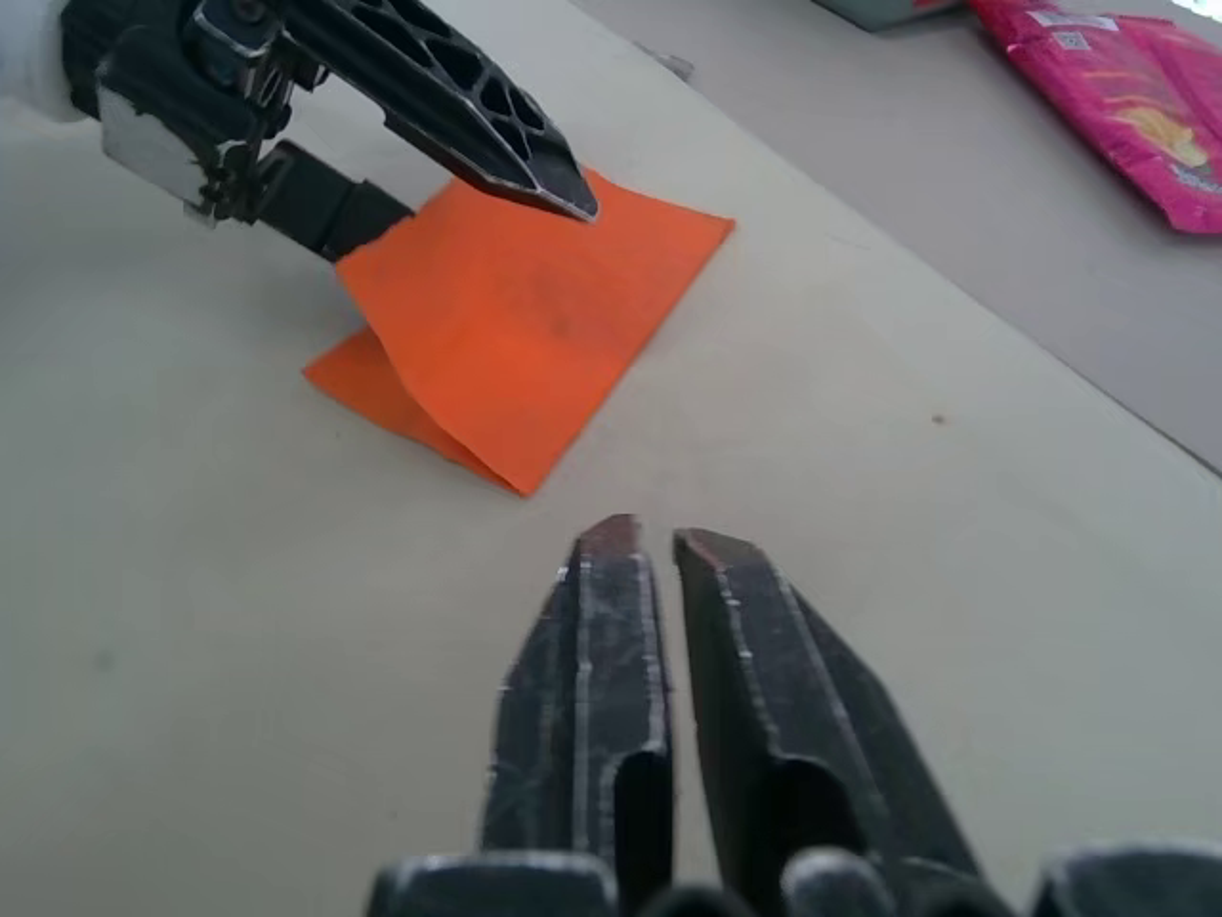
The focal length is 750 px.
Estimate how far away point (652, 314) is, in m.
0.235
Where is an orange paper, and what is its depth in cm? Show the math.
Pixel: (506, 310)
Edge pixels: (411, 218), (620, 376)
Size in pixels = √((620 - 411)² + (376 - 218)²) = 262 px
Real size ≈ 7.5 cm
Distance from the camera = focal length · real size / size in pixels = 750 · 7.5 / 262 = 21.5 cm
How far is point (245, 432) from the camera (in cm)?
18.7
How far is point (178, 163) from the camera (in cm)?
17.0
